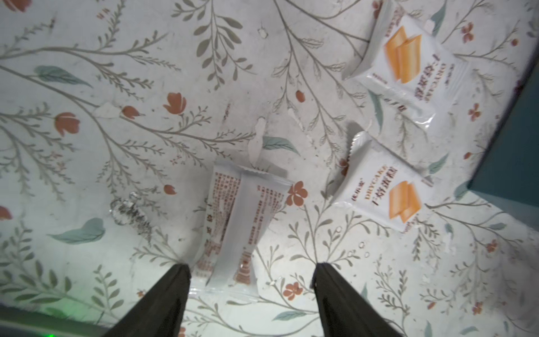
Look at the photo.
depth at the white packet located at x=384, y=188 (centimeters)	13.6
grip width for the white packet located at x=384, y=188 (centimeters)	4.5
